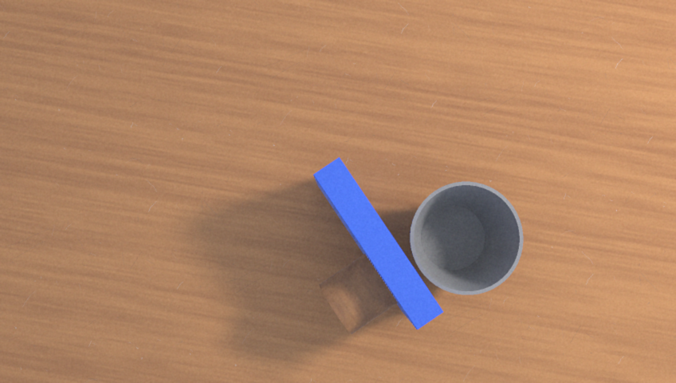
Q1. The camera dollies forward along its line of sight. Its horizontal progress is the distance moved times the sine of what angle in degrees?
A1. 4

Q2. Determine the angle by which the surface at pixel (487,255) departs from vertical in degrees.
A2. 17

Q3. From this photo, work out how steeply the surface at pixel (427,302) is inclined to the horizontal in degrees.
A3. 0

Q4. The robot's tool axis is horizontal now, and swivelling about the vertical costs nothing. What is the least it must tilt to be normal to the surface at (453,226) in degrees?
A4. 90

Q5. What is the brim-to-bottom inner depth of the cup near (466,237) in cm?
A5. 5.2

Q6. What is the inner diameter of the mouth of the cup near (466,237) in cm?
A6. 7.3

